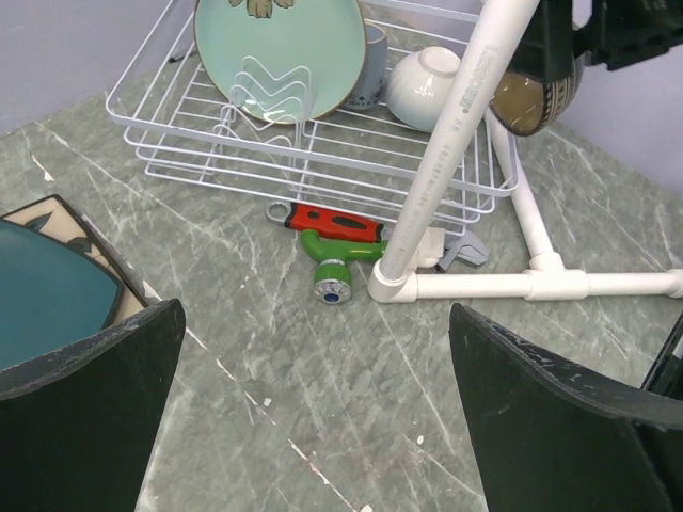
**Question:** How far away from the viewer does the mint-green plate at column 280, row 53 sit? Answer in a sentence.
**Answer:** The camera sees the mint-green plate at column 280, row 53 at a depth of 21.5 inches.

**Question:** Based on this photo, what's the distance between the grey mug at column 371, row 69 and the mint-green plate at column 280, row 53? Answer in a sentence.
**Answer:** The distance separating the grey mug at column 371, row 69 and the mint-green plate at column 280, row 53 is roughly 4.5 inches.

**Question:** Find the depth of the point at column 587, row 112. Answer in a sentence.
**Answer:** The camera sees the point at column 587, row 112 at a depth of 26.7 inches.

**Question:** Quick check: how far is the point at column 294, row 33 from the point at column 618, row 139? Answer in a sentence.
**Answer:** The real-world distance between the point at column 294, row 33 and the point at column 618, row 139 is approximately 19.1 inches.

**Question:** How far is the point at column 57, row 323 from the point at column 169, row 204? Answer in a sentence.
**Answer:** The direct distance between the point at column 57, row 323 and the point at column 169, row 204 works out to 6.9 inches.

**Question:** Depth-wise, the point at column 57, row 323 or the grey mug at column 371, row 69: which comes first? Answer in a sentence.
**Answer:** Of the point at column 57, row 323 and the grey mug at column 371, row 69, the one in front from the camera's view is the point at column 57, row 323.

